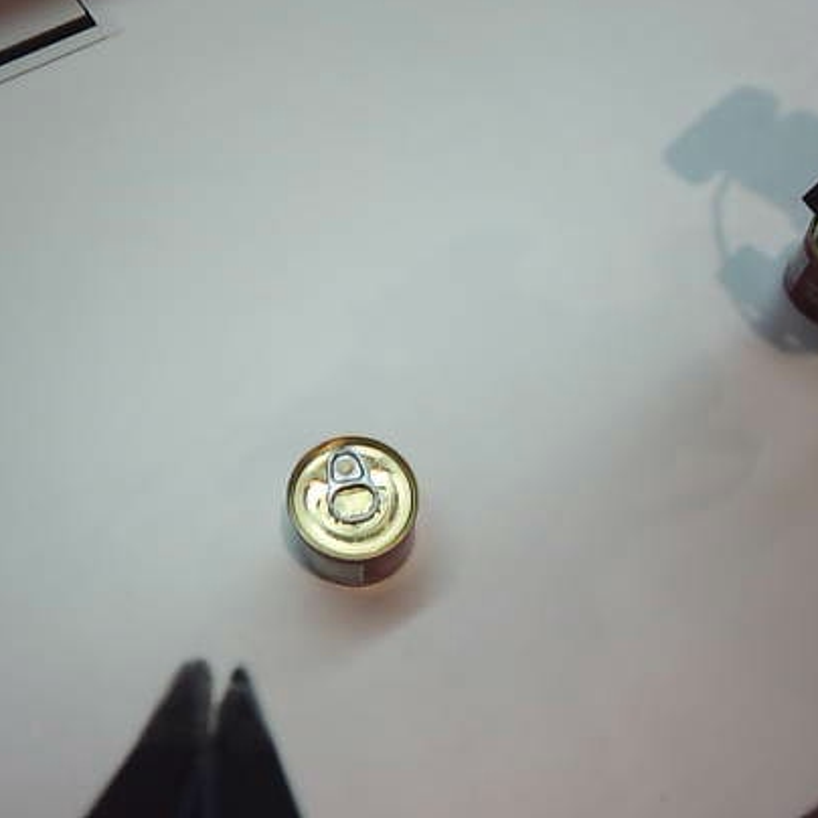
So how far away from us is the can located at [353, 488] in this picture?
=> 13.6 inches.
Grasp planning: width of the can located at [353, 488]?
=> 1.9 inches.
